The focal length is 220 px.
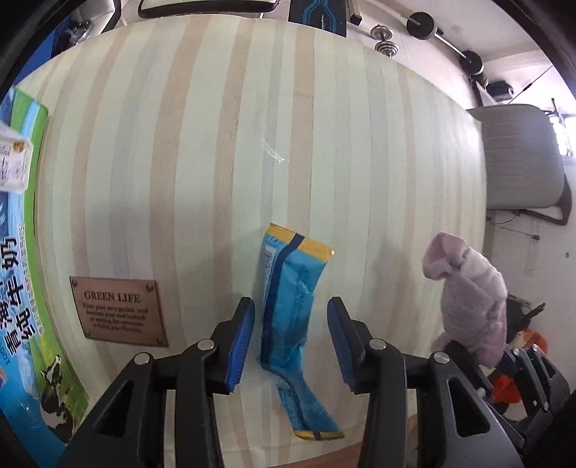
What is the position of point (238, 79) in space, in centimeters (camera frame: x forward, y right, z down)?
(11.7, -3.5, -11.3)

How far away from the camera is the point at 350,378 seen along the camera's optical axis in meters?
0.067

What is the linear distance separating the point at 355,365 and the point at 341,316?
3.2cm

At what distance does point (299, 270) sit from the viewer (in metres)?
0.099

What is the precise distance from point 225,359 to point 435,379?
0.073m

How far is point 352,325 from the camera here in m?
0.089

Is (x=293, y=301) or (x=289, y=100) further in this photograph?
(x=289, y=100)

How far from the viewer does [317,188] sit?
5.78 inches

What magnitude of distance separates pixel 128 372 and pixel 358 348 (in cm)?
8.5

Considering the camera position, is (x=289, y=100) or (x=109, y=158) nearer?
(x=109, y=158)

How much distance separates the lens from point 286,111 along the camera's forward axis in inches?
5.19

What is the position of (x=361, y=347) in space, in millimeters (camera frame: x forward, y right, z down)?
(73, 27, 39)

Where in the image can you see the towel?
(472, 302)

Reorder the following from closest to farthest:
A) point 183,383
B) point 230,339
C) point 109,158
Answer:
point 183,383
point 230,339
point 109,158

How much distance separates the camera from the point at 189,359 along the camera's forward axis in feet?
0.204

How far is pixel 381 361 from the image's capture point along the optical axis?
0.204 feet

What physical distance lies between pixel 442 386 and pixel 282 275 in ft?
0.270

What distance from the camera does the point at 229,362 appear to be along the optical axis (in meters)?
0.066

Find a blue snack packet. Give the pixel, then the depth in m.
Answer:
(288,310), 0.102 m
